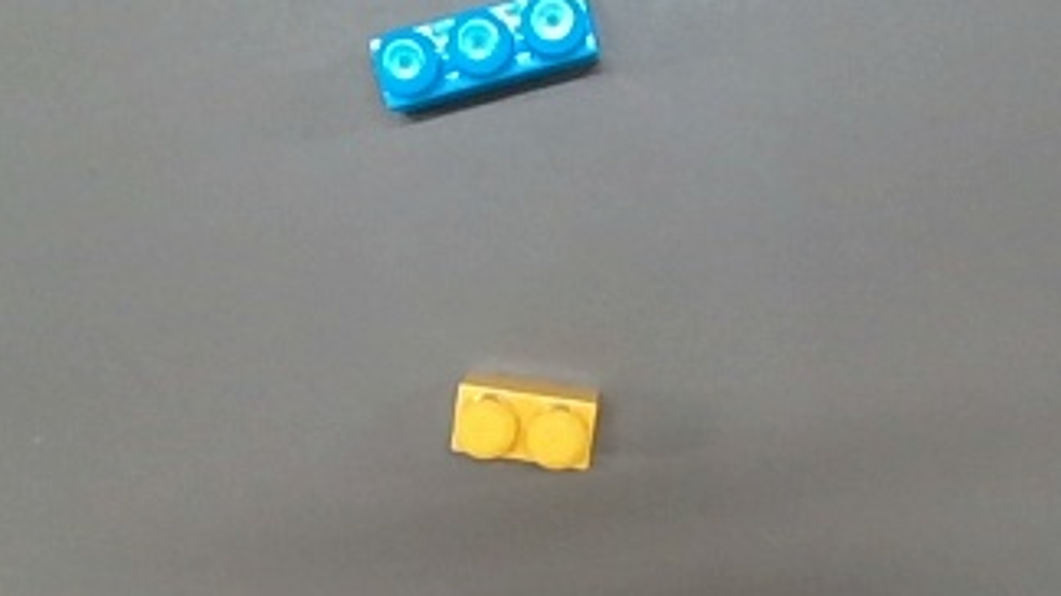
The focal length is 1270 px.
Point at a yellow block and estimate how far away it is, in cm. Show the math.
Position in the image: (525, 427)
Edge pixels: (452, 416), (599, 432)
Apparent size = sqrt((599 - 452)**2 + (432 - 416)**2) = 148 px
Actual size ~ 6.5 cm
Depth = focal length * actual size / apparent size = 1270 * 6.5 / 148 = 55.8 cm
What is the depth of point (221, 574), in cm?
62.0
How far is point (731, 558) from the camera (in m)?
0.611
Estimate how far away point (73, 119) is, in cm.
58.5
